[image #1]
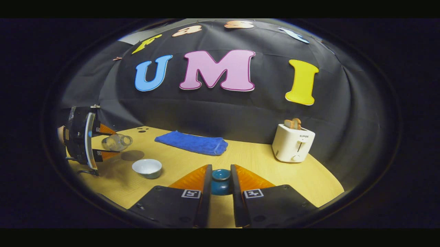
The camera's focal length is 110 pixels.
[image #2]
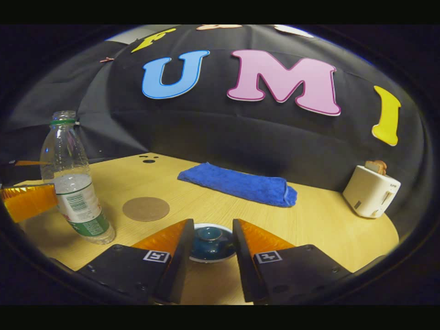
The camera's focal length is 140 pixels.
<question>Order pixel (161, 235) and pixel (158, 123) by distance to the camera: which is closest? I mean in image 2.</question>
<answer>pixel (161, 235)</answer>
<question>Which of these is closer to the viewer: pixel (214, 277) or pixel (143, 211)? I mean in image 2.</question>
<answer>pixel (214, 277)</answer>
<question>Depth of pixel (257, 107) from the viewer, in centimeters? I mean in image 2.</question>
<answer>39.3</answer>
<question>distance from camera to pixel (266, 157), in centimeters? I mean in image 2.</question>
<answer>45.9</answer>
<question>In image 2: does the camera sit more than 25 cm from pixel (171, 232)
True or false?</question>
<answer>False</answer>
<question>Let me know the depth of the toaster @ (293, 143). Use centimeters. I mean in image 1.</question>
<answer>28.8</answer>
